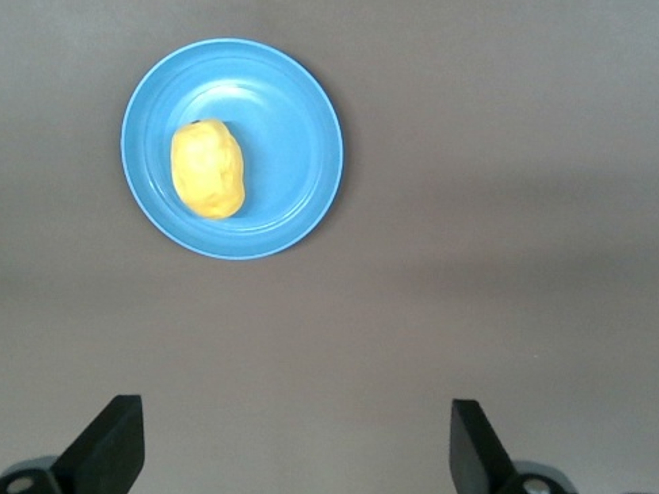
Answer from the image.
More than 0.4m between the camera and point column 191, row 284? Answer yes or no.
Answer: Yes.
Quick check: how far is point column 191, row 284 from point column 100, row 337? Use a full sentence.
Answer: The distance of point column 191, row 284 from point column 100, row 337 is about 0.116m.
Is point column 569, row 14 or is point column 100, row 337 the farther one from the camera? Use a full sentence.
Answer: Between point column 569, row 14 and point column 100, row 337, the greater distance from the camera belongs to point column 100, row 337.
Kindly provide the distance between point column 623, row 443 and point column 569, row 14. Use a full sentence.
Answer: Taking depth into account, point column 623, row 443 and point column 569, row 14 are 0.451m apart.
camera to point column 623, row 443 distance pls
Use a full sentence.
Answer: Point column 623, row 443 has a depth from the camera of 0.573m.
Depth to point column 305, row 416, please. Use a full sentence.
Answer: Point column 305, row 416 sits 0.571m from the camera.
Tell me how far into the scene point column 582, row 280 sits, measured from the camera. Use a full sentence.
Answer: From the viewpoint of this photo, point column 582, row 280 is 0.518m away.
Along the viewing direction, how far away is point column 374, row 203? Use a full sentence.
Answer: The z-distance from the camera to point column 374, row 203 is 0.500m.
